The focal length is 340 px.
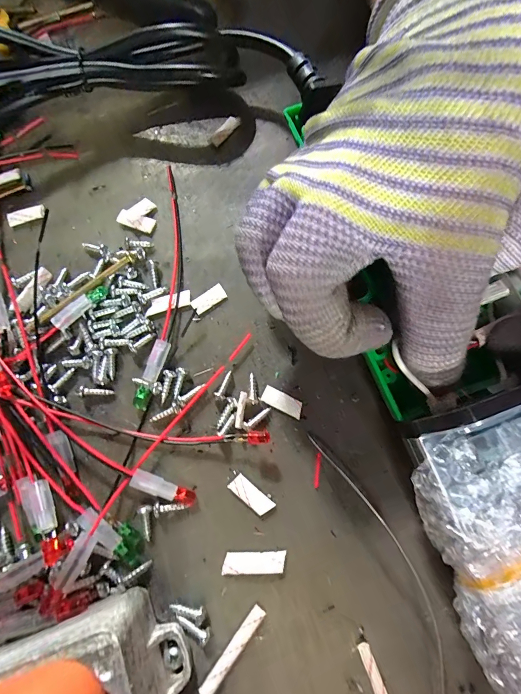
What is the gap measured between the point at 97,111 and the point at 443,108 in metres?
0.18

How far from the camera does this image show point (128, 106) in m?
0.19

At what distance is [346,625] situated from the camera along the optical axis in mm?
130

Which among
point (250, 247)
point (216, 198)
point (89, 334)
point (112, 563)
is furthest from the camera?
point (216, 198)

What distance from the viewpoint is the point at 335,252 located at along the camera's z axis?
98 mm

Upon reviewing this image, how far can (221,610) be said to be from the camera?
0.13m

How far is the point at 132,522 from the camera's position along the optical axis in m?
0.14

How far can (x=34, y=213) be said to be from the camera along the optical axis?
169 mm

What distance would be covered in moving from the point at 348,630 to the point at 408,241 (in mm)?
143

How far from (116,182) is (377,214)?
5.61 inches

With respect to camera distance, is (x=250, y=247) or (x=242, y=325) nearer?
(x=250, y=247)

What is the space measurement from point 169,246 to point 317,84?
0.10 m

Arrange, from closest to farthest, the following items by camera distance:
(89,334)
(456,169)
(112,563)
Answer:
(456,169), (112,563), (89,334)

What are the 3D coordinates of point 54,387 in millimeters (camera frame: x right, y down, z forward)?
(-90, 18, 148)

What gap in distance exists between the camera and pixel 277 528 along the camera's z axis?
0.14 meters

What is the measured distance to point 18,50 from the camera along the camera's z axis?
6.38 inches

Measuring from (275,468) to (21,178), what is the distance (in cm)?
19.2

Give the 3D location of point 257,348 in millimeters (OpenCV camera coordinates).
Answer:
(-1, 1, 157)

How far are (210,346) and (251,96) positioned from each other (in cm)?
14.8

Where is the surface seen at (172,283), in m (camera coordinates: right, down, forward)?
(-0.043, -0.031, 0.165)

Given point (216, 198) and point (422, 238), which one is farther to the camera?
point (216, 198)

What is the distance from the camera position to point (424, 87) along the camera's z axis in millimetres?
89

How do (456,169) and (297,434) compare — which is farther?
(297,434)
